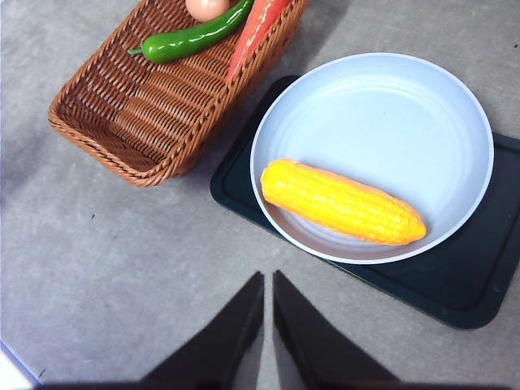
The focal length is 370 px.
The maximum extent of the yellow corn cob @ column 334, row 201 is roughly thirteen centimetres.
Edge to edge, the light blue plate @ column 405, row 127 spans nineteen centimetres.
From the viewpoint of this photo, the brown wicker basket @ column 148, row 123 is forty-two centimetres away.
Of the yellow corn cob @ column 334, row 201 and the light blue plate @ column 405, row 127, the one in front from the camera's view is the yellow corn cob.
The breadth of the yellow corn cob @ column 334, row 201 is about four centimetres.
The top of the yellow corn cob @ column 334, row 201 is five centimetres above the table.
